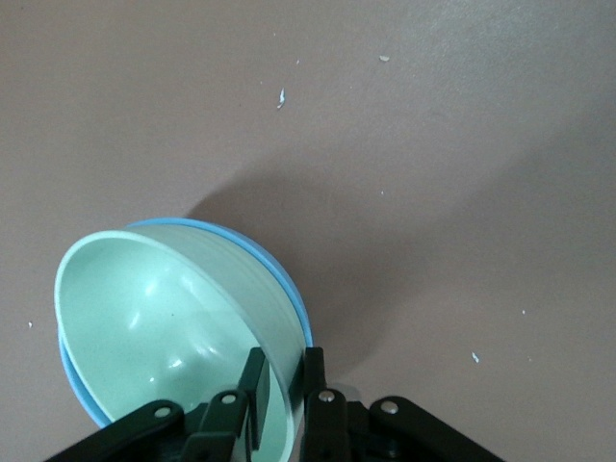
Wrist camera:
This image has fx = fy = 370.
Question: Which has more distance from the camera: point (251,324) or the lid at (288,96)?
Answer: Not in this picture.

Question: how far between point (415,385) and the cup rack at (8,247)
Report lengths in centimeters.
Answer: No cup rack in view.

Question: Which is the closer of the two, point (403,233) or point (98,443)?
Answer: point (98,443)

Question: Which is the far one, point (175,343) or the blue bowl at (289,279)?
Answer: point (175,343)

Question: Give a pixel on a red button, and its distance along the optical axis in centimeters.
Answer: Not visible.

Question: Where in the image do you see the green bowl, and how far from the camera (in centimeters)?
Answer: (164,318), 20.8 centimetres

